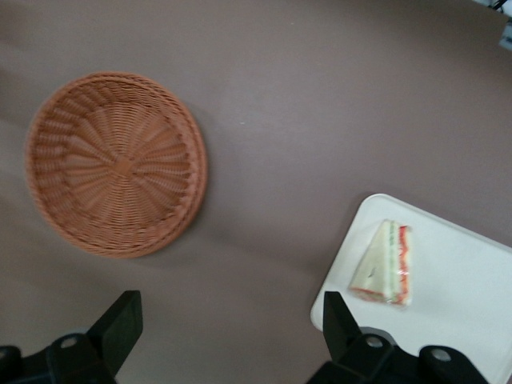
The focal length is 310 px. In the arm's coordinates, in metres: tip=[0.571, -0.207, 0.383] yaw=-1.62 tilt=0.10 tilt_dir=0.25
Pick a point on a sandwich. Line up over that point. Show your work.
Sandwich: pixel (386, 265)
Spot straight below the gripper: (256, 209)
Offset right in the image ≈ 0.201 m
Offset up in the image ≈ -0.080 m
Image right, in the arm's axes = (cos(yaw), sin(yaw)) = (cos(-1.62), sin(-1.62)) = (-0.049, -0.999)
Image up, in the arm's axes = (-sin(yaw), cos(yaw)) = (0.999, -0.049)
Move = offset right × image right + offset up × image up = 0.201 × (-0.049, -0.999) + (-0.080) × (0.999, -0.049) = (-0.090, -0.197) m
Target = tip + move = (0.571, -0.207) + (-0.090, -0.197) = (0.481, -0.404) m
Distance to move = √((-0.090)² + (-0.197)²) = 0.217 m
Lined up before the move (within 0.02 m)? 0.217 ≥ 0.02, so no
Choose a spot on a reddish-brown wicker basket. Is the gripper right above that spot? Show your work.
Reddish-brown wicker basket: pixel (116, 164)
Spot straight below the gripper: (256, 209)
Offset right in the image ≈ -0.237 m
Offset up in the image ≈ 0.083 m
Image right, in the arm's axes = (cos(yaw), sin(yaw)) = (cos(-1.62), sin(-1.62)) = (-0.049, -0.999)
Image up, in the arm's axes = (-sin(yaw), cos(yaw)) = (0.999, -0.049)
Move = offset right × image right + offset up × image up = -0.237 × (-0.049, -0.999) + 0.083 × (0.999, -0.049) = (0.095, 0.233) m
Target = tip + move = (0.571, -0.207) + (0.095, 0.233) = (0.666, 0.026) m
Distance to move = √(0.095² + 0.233²) = 0.252 m
Lined up (within 0.02 m)? 0.252 ≥ 0.02, so no
